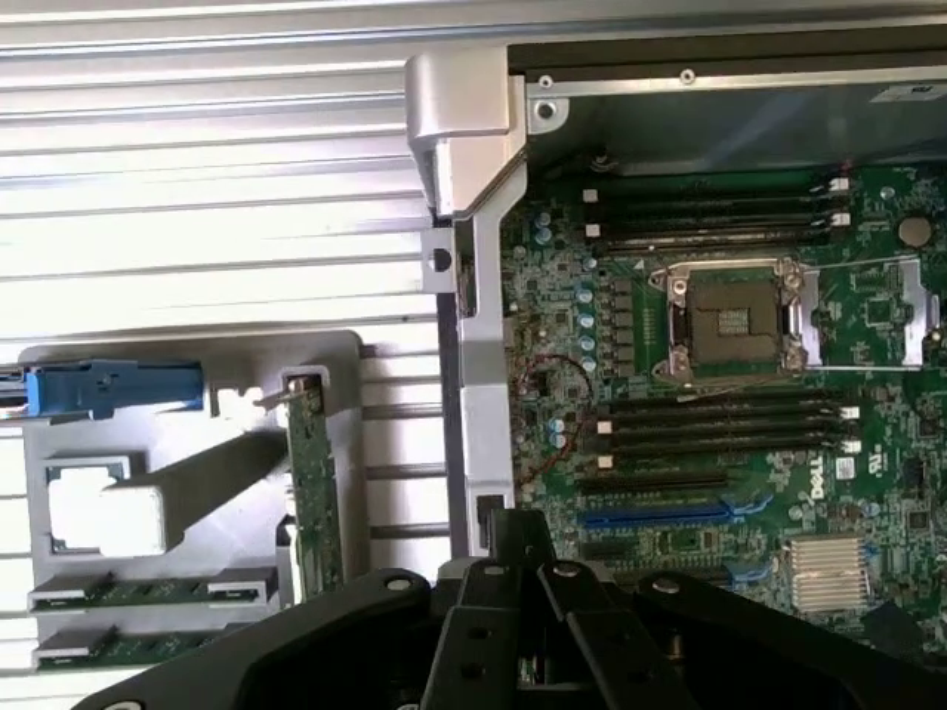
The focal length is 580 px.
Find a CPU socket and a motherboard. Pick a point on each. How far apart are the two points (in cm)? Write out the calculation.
CPU socket: at (734, 311), depth ~ 35.6 cm
Motherboard: at (725, 339), depth ~ 35.6 cm
Offset across the image ~ 1.8 cm
Depth offset = 35.6 - 35.6 = 0.0 cm
Straight-line distance = sqrt(offset across the image**2 + depth offset**2) = sqrt(1.8**2 + 0.0**2) = 1.8 cm
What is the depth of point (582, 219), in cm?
35.3
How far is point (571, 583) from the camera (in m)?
0.107
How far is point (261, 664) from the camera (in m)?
0.080
